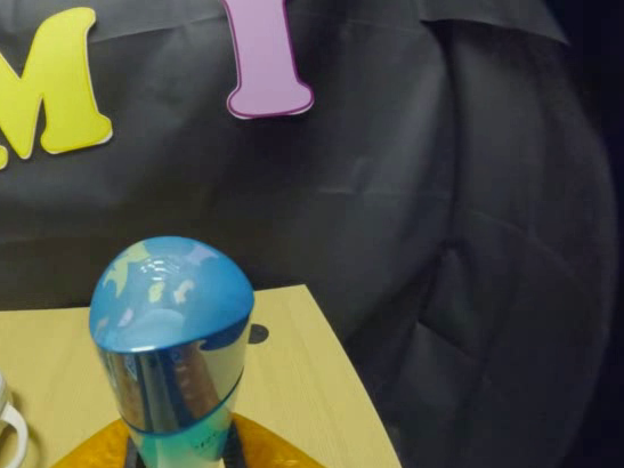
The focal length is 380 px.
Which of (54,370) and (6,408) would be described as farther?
(54,370)

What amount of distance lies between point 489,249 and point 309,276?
41.7cm

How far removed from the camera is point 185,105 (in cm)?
60.6

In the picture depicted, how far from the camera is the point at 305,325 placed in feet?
2.19

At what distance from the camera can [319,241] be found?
0.78m

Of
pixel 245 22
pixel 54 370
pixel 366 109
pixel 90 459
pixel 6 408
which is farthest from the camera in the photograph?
pixel 366 109

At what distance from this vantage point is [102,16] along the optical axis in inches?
19.62

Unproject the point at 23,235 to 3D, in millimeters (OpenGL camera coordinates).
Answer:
(-574, 14, -593)

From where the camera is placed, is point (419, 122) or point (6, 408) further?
point (419, 122)

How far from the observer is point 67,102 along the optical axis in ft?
1.76

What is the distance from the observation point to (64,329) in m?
0.60

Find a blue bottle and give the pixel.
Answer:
[170,349]

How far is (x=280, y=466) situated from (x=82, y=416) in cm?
48.5

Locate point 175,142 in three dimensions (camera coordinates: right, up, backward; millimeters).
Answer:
(-232, 194, -623)

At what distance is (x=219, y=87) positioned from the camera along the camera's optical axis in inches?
24.09

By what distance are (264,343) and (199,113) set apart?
0.47 m

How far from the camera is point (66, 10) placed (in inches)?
18.49

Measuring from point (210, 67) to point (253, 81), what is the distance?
0.08 metres
